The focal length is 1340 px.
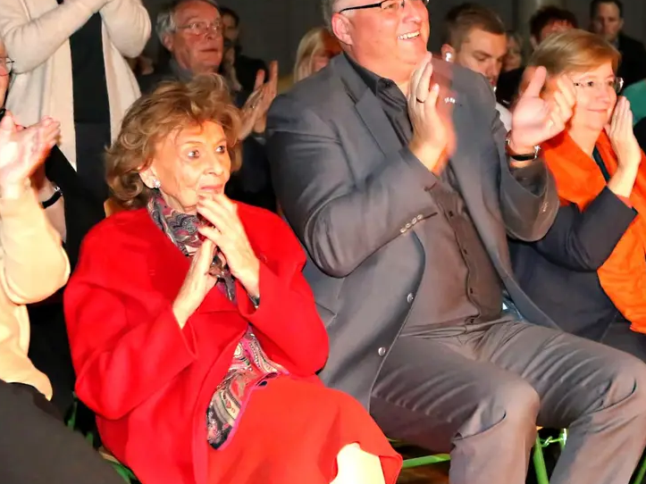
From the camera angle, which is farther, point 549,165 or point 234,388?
point 549,165

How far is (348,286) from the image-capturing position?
9.20 feet

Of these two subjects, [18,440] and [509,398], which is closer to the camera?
[18,440]

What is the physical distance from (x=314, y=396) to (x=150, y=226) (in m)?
0.49

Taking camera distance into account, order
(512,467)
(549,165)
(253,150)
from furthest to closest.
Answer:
(253,150)
(549,165)
(512,467)

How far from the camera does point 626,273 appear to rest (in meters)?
3.16

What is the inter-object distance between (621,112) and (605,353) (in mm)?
570

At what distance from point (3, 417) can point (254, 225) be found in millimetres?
727

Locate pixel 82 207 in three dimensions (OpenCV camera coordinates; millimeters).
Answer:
(-613, -89, 3469)

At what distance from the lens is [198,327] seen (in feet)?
8.44

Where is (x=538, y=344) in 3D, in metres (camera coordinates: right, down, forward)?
(0.47, 0.22, 2.93)

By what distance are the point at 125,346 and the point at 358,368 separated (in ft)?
1.71

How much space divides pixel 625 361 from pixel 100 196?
150 cm

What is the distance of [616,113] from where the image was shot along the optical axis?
306 centimetres

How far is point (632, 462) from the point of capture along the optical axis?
2763 mm

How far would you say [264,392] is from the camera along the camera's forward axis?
251cm

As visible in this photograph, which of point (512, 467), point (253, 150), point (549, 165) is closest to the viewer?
point (512, 467)

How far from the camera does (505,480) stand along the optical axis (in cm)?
261

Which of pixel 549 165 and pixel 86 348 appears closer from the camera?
pixel 86 348

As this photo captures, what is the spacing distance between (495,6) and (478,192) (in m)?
9.68

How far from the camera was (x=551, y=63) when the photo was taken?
321 cm

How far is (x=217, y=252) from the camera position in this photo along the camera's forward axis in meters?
2.69

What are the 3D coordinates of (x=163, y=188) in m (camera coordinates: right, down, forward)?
(-0.32, -0.11, 2.72)
